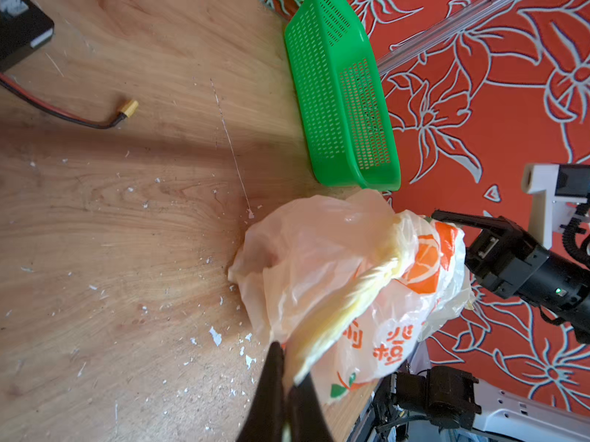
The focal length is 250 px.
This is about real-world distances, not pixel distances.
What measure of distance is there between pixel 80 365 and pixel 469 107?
0.89m

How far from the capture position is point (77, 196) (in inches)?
7.37

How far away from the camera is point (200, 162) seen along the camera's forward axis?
280mm

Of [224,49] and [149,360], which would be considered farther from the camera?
[224,49]

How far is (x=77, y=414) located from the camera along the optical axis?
168mm

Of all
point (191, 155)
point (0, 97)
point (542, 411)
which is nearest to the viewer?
point (0, 97)

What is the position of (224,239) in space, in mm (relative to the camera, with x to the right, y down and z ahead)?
(-83, 19, 287)

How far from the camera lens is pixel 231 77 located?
34.3cm

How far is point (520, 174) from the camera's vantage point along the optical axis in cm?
63.7

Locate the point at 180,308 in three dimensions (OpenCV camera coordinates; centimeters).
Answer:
(-11.0, 7.8, 23.4)

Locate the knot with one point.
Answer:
(395, 264)

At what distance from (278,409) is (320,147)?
40.8 cm

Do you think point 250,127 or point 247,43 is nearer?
point 250,127

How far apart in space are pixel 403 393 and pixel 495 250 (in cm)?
36.0

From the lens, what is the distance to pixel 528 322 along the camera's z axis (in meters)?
0.66

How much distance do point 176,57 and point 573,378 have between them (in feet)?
3.34

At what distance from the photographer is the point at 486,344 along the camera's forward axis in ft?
2.37

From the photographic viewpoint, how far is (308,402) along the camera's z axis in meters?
0.07
